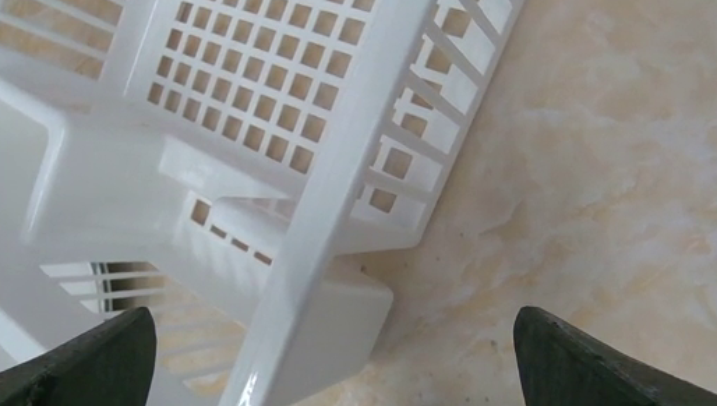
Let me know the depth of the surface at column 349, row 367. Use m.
0.305m.
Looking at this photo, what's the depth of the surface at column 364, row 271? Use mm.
About 344mm from the camera.
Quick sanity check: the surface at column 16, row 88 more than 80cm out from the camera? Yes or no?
No
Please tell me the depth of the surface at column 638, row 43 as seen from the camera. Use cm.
The depth is 29.1cm.
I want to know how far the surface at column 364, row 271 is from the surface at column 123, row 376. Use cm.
Just about 22.7cm.
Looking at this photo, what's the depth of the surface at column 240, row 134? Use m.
Somewhere near 0.388m.
